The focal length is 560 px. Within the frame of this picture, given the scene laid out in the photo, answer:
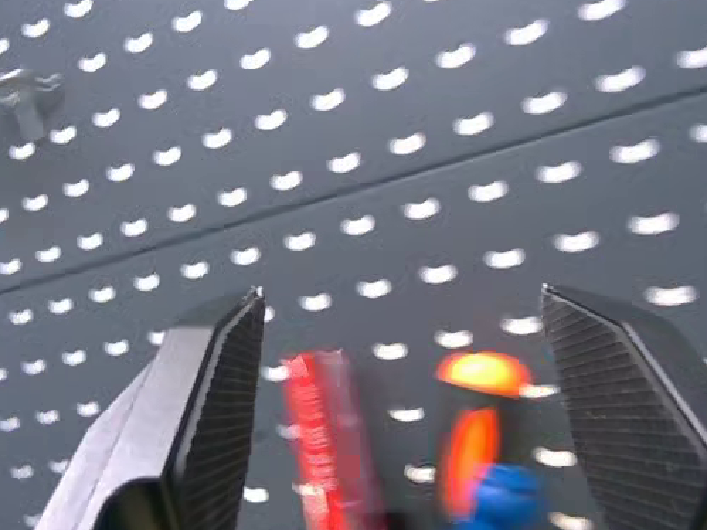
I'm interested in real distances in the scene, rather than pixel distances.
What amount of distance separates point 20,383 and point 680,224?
1.196ft

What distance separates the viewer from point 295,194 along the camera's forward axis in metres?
0.277

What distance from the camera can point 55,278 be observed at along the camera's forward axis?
1.052ft

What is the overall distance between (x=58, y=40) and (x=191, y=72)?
3.51 inches

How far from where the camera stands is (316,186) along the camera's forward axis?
0.274 m

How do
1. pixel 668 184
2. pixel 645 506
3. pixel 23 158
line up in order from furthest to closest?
pixel 23 158, pixel 668 184, pixel 645 506

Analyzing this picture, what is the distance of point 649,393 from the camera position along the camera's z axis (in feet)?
0.228

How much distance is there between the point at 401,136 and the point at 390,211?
36 millimetres

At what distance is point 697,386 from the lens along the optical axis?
0.220 feet

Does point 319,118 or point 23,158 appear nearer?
point 319,118

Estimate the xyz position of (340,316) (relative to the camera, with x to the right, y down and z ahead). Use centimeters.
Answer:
(-0.6, 2.5, 27.3)

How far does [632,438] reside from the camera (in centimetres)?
7.4

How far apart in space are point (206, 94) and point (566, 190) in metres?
0.184

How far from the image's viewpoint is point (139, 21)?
29.7 cm

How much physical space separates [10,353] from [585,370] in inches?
13.79

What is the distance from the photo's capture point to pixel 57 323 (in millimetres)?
323

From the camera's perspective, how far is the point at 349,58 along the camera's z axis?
10.56 inches

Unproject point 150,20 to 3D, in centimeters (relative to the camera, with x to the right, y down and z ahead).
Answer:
(-10.8, -13.1, 29.5)

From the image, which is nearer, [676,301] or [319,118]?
[676,301]

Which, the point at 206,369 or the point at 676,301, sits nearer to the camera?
the point at 206,369

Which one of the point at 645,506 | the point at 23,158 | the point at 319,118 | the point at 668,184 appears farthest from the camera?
the point at 23,158

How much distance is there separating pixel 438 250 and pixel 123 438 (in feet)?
0.679

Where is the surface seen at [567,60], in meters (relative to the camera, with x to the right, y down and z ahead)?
(0.094, -0.090, 0.241)
